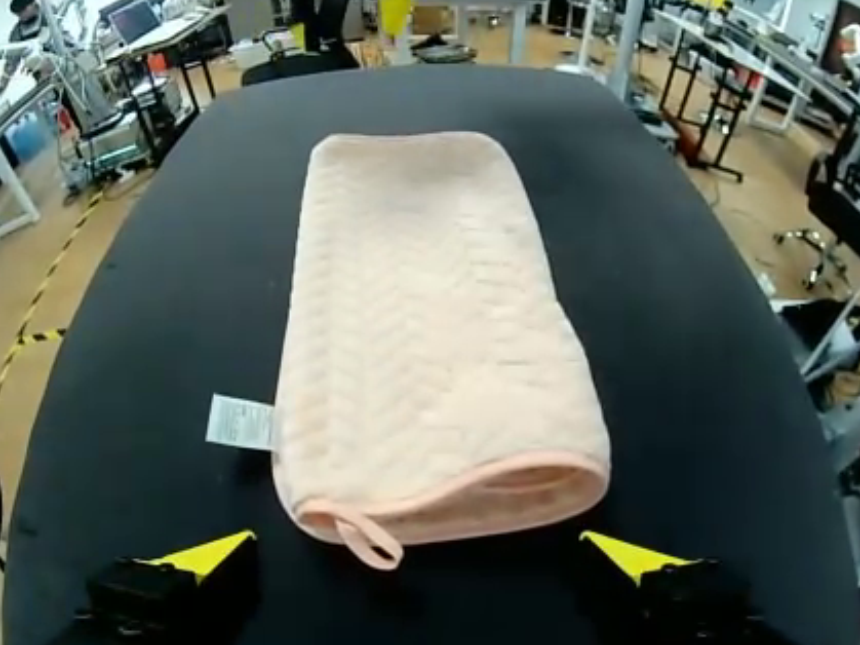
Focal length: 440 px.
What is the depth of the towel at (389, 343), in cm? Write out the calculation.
Physical span ~ 16.7 cm
Endpoints: (280, 375), (554, 297)
Span in the image = sqrt((554 - 280)**2 + (375 - 297)**2) = 285 px
Distance from the camera = focal length * physical span / span in the image = 440 * 16.7 / 285 = 25.8 cm
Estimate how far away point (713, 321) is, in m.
0.298
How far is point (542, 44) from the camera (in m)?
2.520
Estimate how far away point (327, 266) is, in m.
0.279
